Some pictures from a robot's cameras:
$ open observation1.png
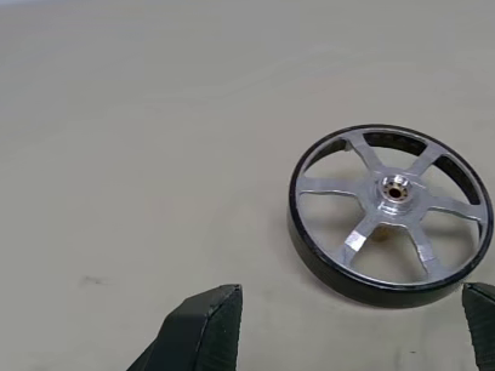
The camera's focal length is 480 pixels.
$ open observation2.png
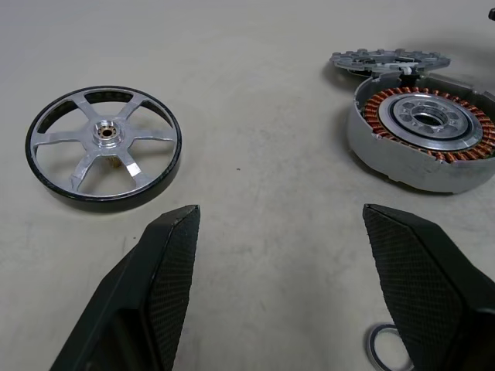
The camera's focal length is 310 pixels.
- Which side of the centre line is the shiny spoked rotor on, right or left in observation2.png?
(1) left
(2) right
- (1) left
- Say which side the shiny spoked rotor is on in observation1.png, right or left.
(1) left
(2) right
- (2) right
